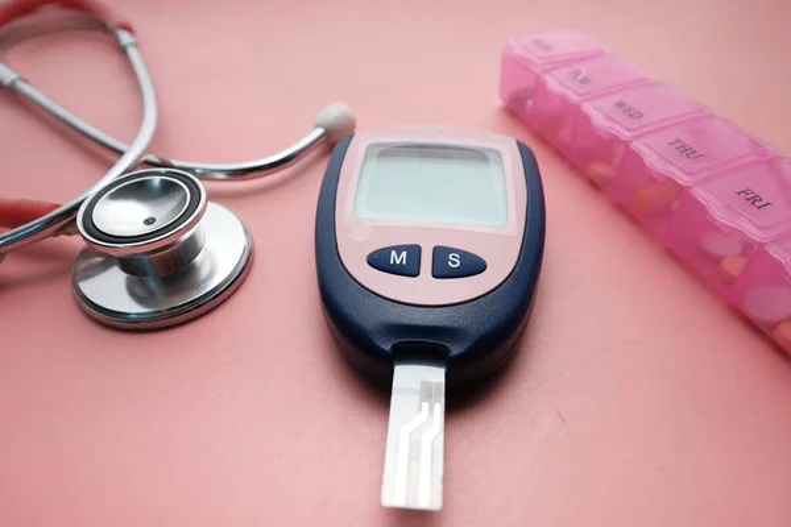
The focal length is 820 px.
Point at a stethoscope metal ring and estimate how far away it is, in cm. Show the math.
Location: (157, 250)
Edges: (74, 268), (248, 232)
Apparent size = √((248 - 74)² + (268 - 232)²) = 178 px
Physical size ≈ 4.1 cm
Distance = focal length × physical size / apparent size = 820 × 4.1 / 178 = 18.9 cm
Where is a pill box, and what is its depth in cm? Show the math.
Location: (678, 166)
Edges: (612, 200), (744, 132)
Apparent size = √((744 - 612)² + (200 - 132)²) = 148 px
Physical size ≈ 3.8 cm
Distance = focal length × physical size / apparent size = 820 × 3.8 / 148 = 21.1 cm
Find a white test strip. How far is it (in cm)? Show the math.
Location: (415, 439)
Edges: (411, 507), (419, 365)
Apparent size = √((419 - 411)² + (507 - 365)²) = 142 px
Physical size ≈ 2.7 cm
Distance = focal length × physical size / apparent size = 820 × 2.7 / 142 = 15.6 cm
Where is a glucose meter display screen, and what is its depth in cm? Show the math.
Location: (433, 185)
Edges: (359, 182), (504, 187)
Apparent size = √((504 - 359)² + (187 - 182)²) = 145 px
Physical size ≈ 3.5 cm
Distance = focal length × physical size / apparent size = 820 × 3.5 / 145 = 19.8 cm
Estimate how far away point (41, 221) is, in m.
0.191
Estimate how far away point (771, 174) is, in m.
0.200
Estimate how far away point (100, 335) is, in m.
0.187
